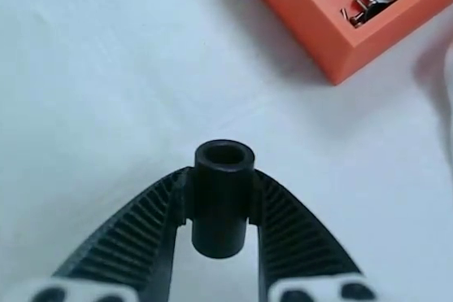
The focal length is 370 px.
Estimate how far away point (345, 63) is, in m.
0.160
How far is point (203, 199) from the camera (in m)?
0.124
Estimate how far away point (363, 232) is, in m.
0.173
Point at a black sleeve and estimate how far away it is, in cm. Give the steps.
Position in the image: (224, 204)
Opposite edges: (214, 258), (228, 140)
Span in pixels = √((228 − 214)² + (258 − 140)²) = 119 px
Real span ≈ 4.3 cm
Depth = focal length × real span / span in pixels = 370 × 4.3 / 119 = 13.4 cm
